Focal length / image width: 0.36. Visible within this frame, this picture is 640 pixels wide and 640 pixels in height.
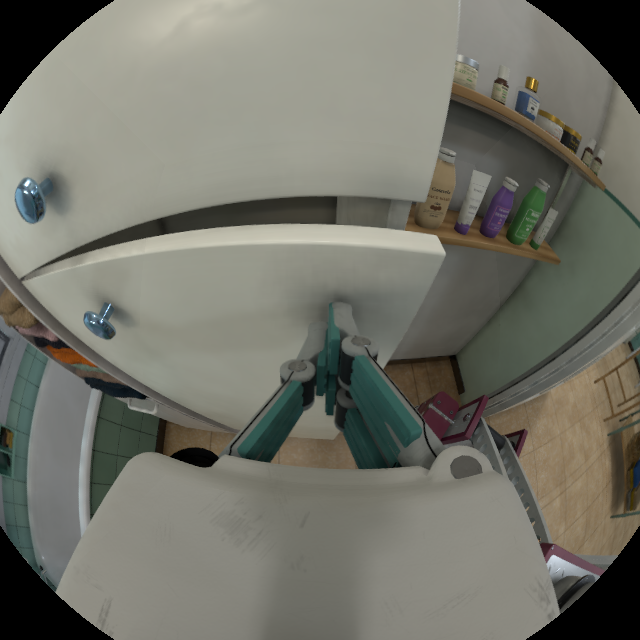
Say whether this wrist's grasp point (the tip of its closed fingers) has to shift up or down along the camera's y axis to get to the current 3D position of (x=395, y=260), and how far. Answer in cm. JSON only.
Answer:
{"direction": "up", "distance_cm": 4.5}

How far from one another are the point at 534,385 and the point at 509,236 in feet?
2.214

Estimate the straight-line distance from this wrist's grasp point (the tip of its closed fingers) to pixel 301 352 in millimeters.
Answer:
24

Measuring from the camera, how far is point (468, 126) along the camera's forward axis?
29.3cm

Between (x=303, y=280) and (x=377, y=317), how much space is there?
0.056 m

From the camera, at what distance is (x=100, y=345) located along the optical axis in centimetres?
25.2

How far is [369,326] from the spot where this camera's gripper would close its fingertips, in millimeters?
42

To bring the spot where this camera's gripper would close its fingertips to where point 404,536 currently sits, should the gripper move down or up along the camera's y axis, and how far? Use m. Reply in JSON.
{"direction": "down", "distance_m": 0.016}

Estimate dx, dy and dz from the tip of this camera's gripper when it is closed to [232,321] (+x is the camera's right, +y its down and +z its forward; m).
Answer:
(-0.070, -0.015, 0.032)

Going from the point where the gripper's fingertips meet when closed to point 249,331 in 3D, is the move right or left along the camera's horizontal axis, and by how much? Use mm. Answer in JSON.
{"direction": "left", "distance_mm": 59}

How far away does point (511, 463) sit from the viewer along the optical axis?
1.446 feet

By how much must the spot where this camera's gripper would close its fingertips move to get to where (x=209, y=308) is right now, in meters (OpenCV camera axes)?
(-0.083, -0.024, 0.020)

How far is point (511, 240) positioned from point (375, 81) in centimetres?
59.0

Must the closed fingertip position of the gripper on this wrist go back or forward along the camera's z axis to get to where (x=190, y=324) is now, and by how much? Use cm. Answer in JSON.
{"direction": "forward", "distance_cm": 4.0}

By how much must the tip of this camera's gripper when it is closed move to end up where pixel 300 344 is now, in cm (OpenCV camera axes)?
(-2.0, 0.4, 5.5)

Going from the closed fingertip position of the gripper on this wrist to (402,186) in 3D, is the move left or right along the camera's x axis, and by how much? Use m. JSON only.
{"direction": "right", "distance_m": 0.042}

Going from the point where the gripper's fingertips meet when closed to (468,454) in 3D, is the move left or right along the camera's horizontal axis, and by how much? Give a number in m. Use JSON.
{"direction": "right", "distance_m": 0.028}

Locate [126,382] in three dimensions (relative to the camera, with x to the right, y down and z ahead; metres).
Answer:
(-0.439, 0.142, 0.376)

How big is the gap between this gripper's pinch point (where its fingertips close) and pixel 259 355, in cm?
10.2

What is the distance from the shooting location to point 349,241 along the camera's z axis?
10.1 cm
